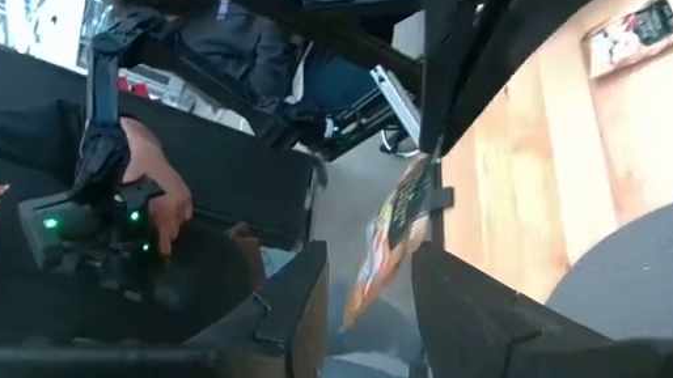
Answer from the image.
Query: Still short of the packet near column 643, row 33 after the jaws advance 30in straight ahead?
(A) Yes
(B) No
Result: (B)
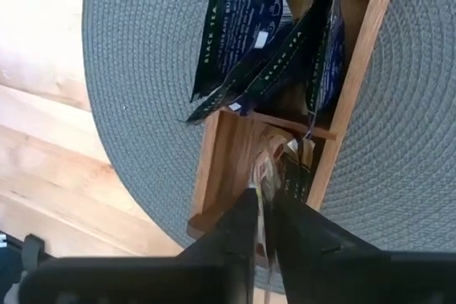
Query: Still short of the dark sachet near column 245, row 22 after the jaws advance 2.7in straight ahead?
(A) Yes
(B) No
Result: (B)
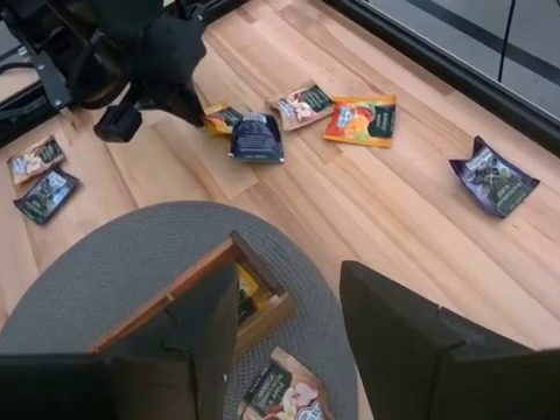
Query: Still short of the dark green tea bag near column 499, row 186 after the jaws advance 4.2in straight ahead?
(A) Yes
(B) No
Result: (A)
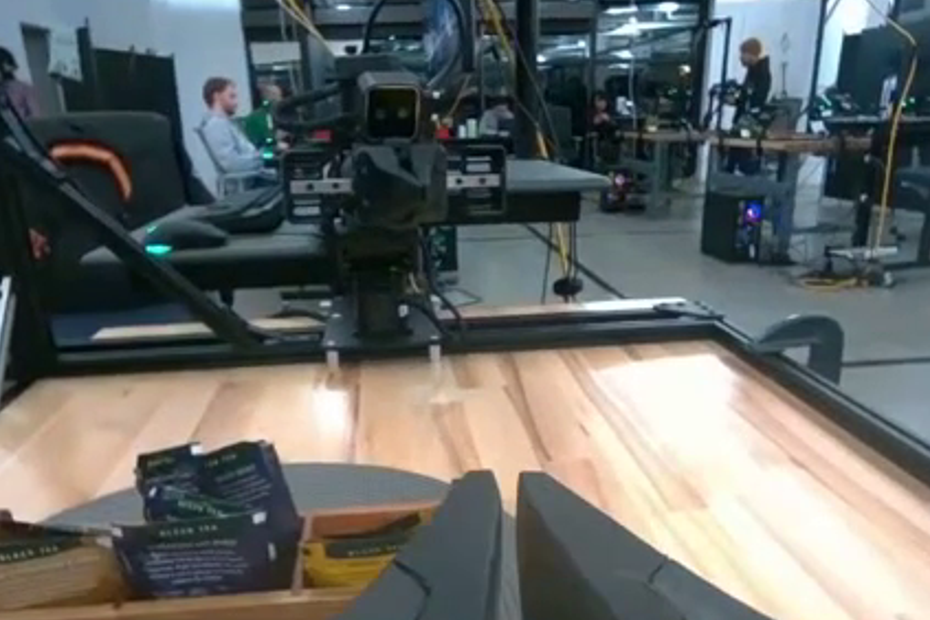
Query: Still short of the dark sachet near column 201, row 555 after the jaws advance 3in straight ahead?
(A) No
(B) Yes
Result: (B)
